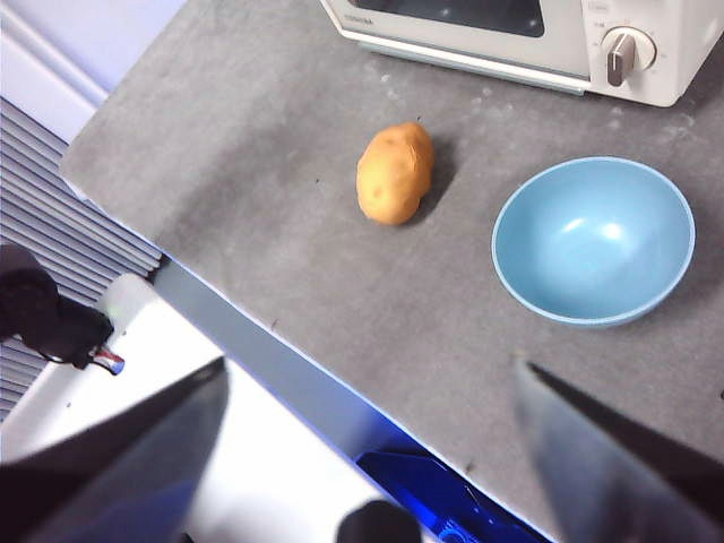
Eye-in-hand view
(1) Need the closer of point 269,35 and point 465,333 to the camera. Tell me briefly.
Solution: Comparing point 269,35 with point 465,333, the nearer to the camera is point 465,333.
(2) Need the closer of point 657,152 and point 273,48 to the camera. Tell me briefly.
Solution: Comparing point 657,152 with point 273,48, the nearer to the camera is point 657,152.
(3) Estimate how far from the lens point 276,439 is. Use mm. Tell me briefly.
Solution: In camera coordinates, point 276,439 has a depth of 424 mm.
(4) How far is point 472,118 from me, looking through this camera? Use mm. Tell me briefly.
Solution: Looking through the camera, point 472,118 is about 484 mm away.
